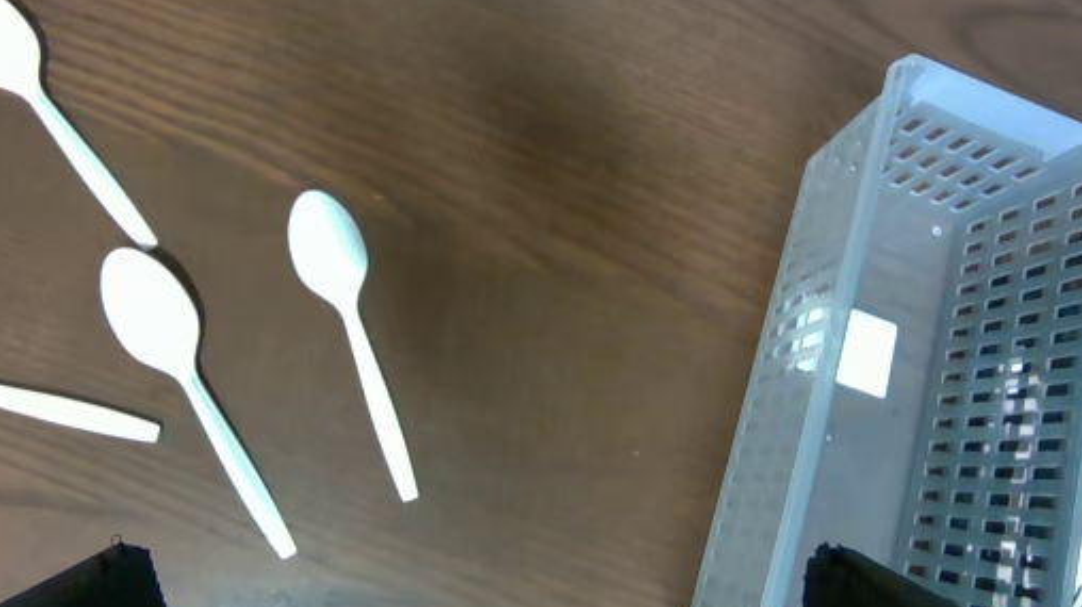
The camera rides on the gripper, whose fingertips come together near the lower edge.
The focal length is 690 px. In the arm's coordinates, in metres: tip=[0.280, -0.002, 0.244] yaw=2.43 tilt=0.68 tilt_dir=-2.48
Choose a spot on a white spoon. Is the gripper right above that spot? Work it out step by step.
White spoon: at (329, 254)
Where the gripper would land: (390, 512)
Error right in the picture ≈ -0.037 m
Error up in the picture ≈ 0.130 m
Picture right, in the arm's axes = (cos(yaw), sin(yaw)) = (cos(2.43), sin(2.43)) = (-0.757, 0.653)
Picture up, in the arm's axes = (-sin(yaw), cos(yaw)) = (-0.653, -0.757)
Move = error right · picture right + error up · picture up = -0.037 · (-0.757, 0.653) + 0.130 · (-0.653, -0.757) = (-0.057, -0.123) m
Target = tip + move = (0.280, -0.002) + (-0.057, -0.123) = (0.223, -0.125) m
Length of the move = √((-0.057)² + (-0.123)²) = 0.136 m
Lined up (within 0.02 m)? 0.136 ≥ 0.02, so no
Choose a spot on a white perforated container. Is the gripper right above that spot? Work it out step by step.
White perforated container: at (910, 454)
Where the gripper would land: (390, 512)
Error right in the picture ≈ 0.287 m
Error up in the picture ≈ 0.032 m
Picture right, in the arm's axes = (cos(yaw), sin(yaw)) = (cos(2.43), sin(2.43)) = (-0.757, 0.653)
Picture up, in the arm's axes = (-sin(yaw), cos(yaw)) = (-0.653, -0.757)
Move = error right · picture right + error up · picture up = 0.287 · (-0.757, 0.653) + 0.032 · (-0.653, -0.757) = (-0.238, 0.163) m
Target = tip + move = (0.280, -0.002) + (-0.238, 0.163) = (0.042, 0.161) m
Length of the move = √((-0.238)² + 0.163²) = 0.288 m
Lined up (within 0.02 m)? 0.288 ≥ 0.02, so no
